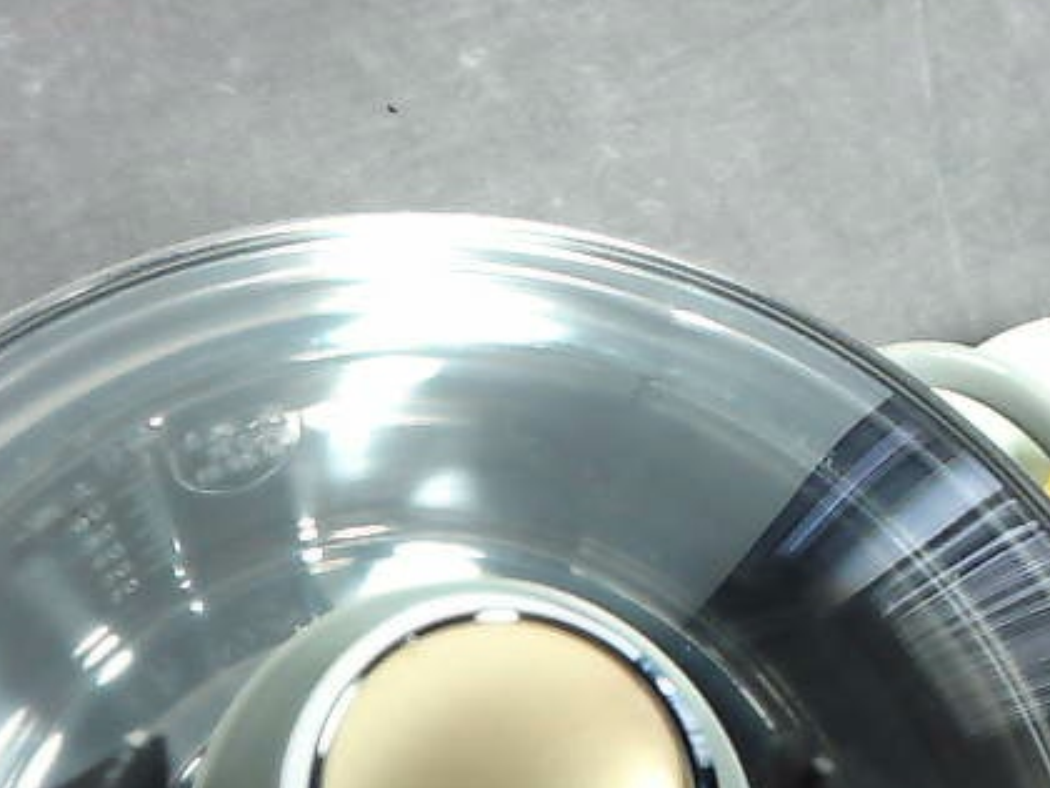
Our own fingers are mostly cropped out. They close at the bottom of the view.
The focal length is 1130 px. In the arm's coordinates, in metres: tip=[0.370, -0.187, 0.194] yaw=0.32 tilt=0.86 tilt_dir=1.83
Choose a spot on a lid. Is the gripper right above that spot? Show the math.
Lid: at (258, 431)
Spot straight below the gripper: (468, 769)
Error right in the image ~ -0.037 m
Error up in the image ~ 0.084 m
Image right, in the arm's axes = (cos(yaw), sin(yaw)) = (cos(0.32), sin(0.32)) = (0.949, 0.315)
Image up, in the arm's axes = (-sin(yaw), cos(yaw)) = (-0.315, 0.949)
Move = error right * image right + error up * image up = -0.037 * (0.949, 0.315) + 0.084 * (-0.315, 0.949) = (-0.062, 0.068) m
New position = tip + move = (0.370, -0.187) + (-0.062, 0.068) = (0.308, -0.119) m
Distance to move = sqrt((-0.062)**2 + 0.068**2) = 0.092 m
Lined up (within 0.02 m)? 0.092 >= 0.02, so no
